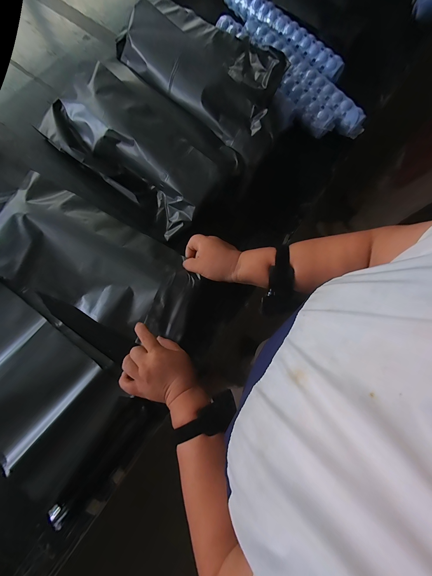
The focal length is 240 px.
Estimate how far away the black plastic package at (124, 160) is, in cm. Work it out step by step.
Edges: (55, 101), (204, 208)
Real span ≈ 36.3 cm
Span in pixels = √((204 − 55)² + (208 − 101)²) = 183 px
Depth = focal length × real span ÷ span in pixels = 240 × 36.3 ÷ 183 = 47.6 cm
